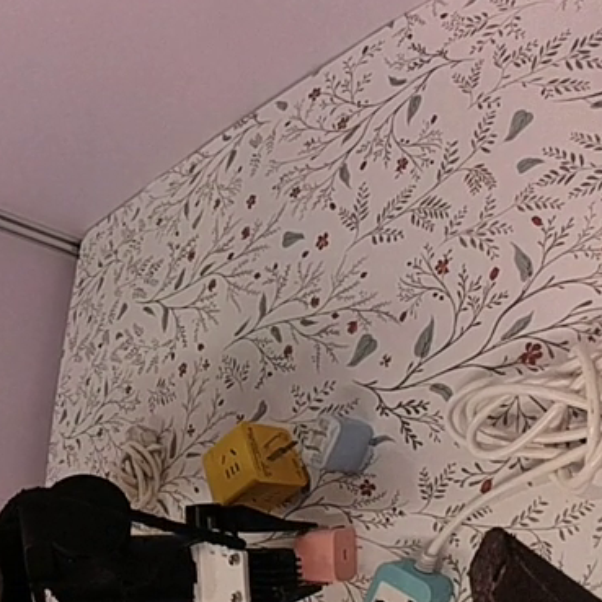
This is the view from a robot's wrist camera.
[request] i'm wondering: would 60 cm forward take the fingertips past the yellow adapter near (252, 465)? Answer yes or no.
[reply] Yes.
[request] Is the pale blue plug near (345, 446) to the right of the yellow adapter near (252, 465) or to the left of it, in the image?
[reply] Right.
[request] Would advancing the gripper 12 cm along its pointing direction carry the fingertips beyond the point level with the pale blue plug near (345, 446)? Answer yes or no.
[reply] No.
